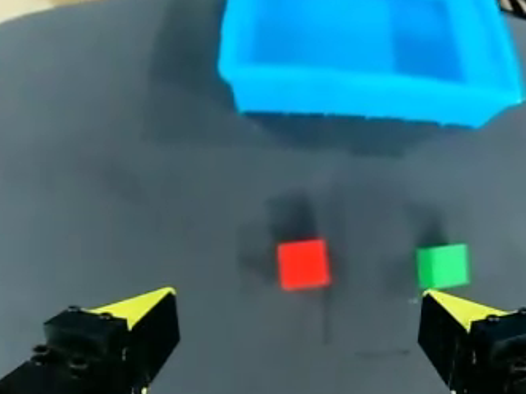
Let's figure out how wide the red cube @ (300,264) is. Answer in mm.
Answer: Around 34 mm across.
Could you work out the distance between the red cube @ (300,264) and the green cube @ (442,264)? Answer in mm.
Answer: 103 mm or so.
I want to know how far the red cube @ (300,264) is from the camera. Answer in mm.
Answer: 217 mm, roughly.
